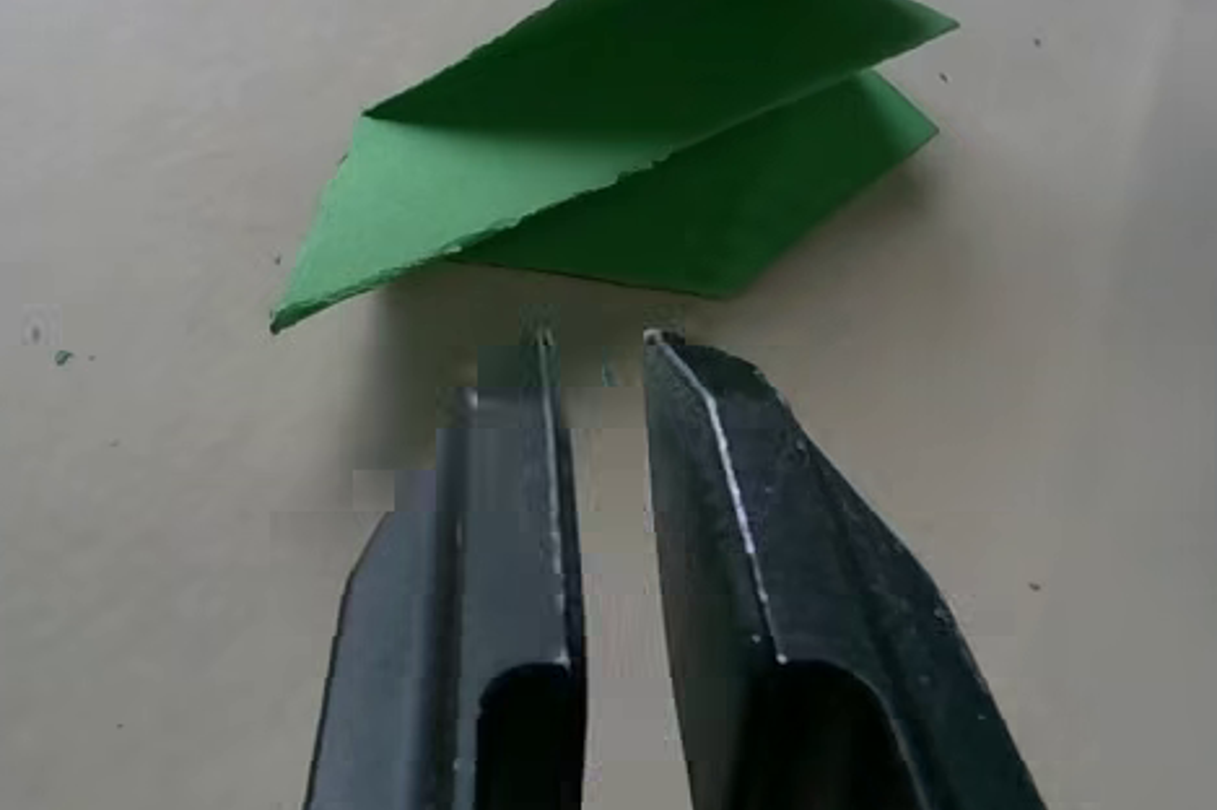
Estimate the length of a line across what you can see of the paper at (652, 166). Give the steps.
Actual size ≈ 6.0 cm
Endpoints: (552, 4), (731, 293)
Size in pixels = √((731 − 552)² + (293 − 4)²) = 340 px
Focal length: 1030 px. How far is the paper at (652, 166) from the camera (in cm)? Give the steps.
Distance = focal length × actual size ÷ size in pixels = 1030 × 6.0 ÷ 340 = 18.2 cm
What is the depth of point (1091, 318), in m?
0.195
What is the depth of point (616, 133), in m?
0.171
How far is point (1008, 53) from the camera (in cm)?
23.5
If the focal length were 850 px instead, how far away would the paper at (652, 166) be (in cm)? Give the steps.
Distance = focal length × actual size ÷ size in pixels = 850 × 6.0 ÷ 340 = 15.0 cm
